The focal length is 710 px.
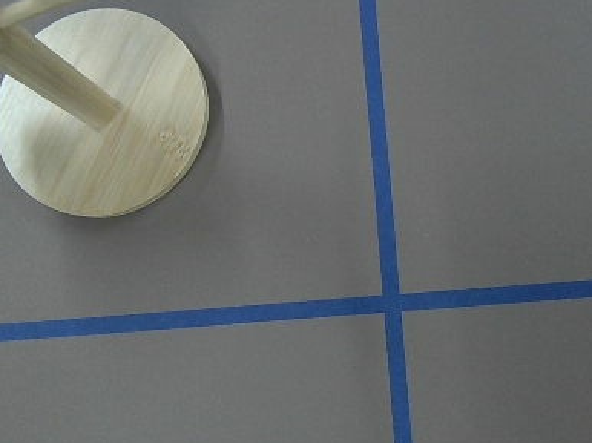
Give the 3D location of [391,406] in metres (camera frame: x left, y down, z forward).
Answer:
(-0.054, 0.105, 0.403)

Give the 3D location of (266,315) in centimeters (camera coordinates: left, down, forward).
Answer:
(1.7, 5.4, 41.8)

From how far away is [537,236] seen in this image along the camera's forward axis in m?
0.402

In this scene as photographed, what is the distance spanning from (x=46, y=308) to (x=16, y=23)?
0.623ft

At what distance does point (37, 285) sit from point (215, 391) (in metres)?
0.124

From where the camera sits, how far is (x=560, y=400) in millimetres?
391

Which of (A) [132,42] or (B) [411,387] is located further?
(A) [132,42]

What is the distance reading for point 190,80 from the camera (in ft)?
1.397

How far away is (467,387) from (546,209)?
0.367ft

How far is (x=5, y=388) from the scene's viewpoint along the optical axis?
43.3 cm

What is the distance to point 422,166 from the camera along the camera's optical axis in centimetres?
41.5

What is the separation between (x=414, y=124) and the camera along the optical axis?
0.419 m

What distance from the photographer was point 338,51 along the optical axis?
430 mm

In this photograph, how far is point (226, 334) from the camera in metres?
0.419

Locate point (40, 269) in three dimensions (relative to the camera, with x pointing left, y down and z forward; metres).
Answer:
(0.151, 0.028, 0.439)

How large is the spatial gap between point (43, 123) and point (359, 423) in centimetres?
25.4

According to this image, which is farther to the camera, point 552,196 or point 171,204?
point 171,204

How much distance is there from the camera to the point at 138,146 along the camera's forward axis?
0.425 meters

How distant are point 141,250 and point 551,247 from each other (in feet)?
0.785

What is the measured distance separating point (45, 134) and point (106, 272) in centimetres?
8.9

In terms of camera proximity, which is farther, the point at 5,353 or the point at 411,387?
the point at 5,353
